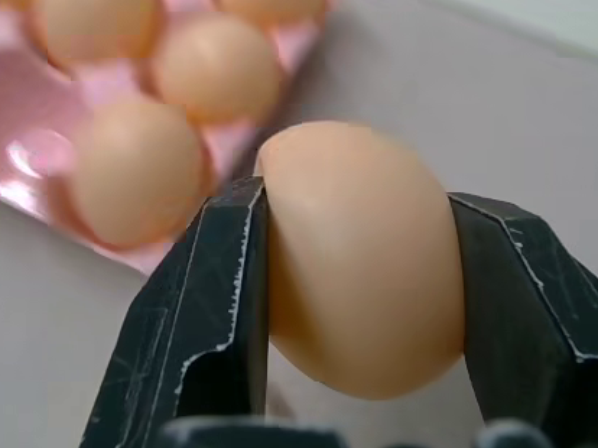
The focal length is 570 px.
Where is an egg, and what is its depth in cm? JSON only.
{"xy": [360, 253], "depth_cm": 8.4}
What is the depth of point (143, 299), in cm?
6.8
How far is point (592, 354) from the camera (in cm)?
6.2
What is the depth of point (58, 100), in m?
0.191
